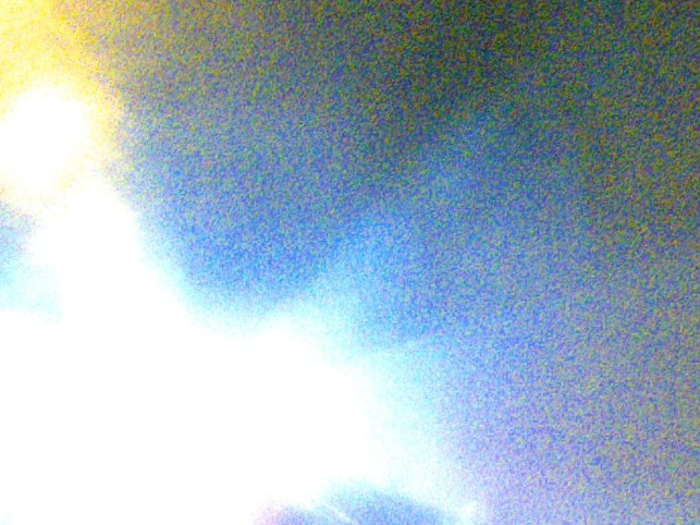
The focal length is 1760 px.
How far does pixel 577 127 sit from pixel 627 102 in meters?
2.12

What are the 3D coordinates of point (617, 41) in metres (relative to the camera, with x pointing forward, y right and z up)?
(13.75, 2.03, 1.59)

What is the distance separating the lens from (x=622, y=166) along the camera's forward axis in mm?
15012

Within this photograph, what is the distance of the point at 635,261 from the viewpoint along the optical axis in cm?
1441

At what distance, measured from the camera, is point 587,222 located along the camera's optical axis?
51.6ft

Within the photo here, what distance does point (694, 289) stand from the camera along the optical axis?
1288 cm

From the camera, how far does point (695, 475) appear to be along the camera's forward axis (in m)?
12.8

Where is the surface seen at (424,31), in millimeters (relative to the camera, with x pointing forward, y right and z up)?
(16930, 693, 2073)

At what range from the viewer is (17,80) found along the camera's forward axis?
1798 centimetres

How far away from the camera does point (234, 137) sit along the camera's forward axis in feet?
83.2

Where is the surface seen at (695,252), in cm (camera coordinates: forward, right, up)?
(1287, 248, 6)

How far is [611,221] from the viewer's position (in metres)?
15.5

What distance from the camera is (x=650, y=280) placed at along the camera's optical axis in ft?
46.0
